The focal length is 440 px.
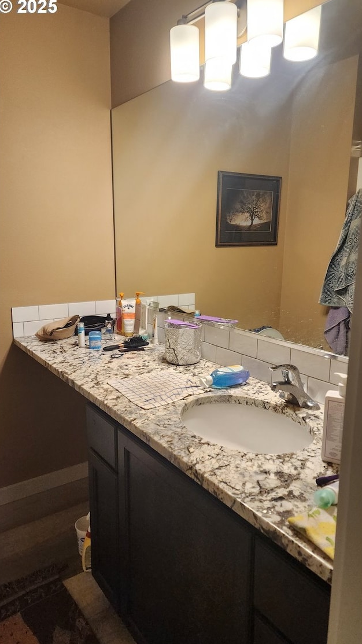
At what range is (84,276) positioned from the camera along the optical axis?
7.62 feet

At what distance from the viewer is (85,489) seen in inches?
94.3

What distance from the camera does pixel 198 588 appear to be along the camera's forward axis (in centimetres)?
104

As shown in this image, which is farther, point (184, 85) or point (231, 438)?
point (184, 85)

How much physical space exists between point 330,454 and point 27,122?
6.32ft

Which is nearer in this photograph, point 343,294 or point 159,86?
point 343,294

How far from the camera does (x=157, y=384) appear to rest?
1506 mm

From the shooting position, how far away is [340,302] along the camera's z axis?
4.23ft

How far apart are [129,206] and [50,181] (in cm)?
41

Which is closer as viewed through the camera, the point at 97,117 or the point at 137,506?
the point at 137,506

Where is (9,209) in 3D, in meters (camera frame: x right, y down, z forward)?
(-0.80, -0.52, 2.06)

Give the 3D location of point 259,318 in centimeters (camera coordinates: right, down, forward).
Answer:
(28, -1, 159)

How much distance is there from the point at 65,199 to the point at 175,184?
57 cm

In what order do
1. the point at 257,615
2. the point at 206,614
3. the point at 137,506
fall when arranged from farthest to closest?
the point at 137,506
the point at 206,614
the point at 257,615

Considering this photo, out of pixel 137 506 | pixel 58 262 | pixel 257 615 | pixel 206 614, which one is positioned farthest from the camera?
pixel 58 262

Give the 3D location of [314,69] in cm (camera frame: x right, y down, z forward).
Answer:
(39, -74, 130)

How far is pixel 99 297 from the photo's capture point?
240 cm

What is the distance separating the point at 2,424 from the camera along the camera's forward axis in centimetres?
221

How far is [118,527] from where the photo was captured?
54.8 inches

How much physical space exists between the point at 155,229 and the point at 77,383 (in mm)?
974

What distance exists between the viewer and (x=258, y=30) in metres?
1.42

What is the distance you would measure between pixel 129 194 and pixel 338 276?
132 centimetres

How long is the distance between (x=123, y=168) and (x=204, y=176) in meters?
0.61
